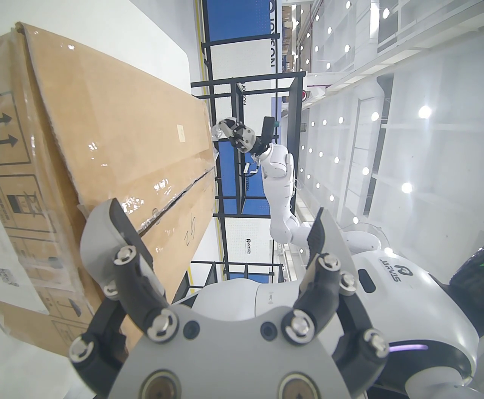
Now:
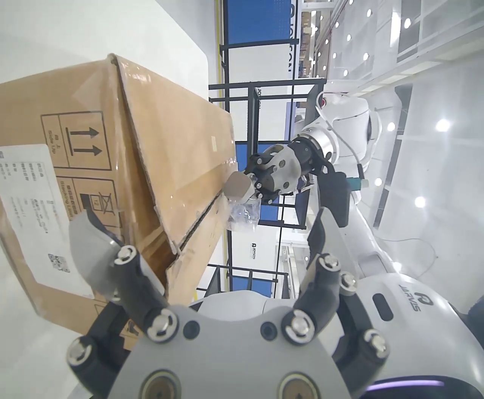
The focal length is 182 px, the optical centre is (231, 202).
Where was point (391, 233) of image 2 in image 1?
[381, 220]
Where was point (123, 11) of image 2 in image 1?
[100, 14]
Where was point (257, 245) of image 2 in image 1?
[252, 241]
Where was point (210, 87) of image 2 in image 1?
[193, 84]
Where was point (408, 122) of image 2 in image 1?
[391, 111]
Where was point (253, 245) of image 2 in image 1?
[247, 240]
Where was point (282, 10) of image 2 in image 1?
[261, 5]
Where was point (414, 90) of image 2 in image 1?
[396, 79]
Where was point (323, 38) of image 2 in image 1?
[305, 32]
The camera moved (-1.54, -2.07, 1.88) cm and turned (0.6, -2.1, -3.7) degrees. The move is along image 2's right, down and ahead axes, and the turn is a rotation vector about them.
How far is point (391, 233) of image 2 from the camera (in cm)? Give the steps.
In image 1: (381, 220)
Lens distortion: too large to triangulate
Depth by eye ≈ 403.4 cm
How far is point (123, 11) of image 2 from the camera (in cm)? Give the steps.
In image 1: (100, 14)
Lens distortion: too large to triangulate
Depth by eye ≈ 25.8 cm
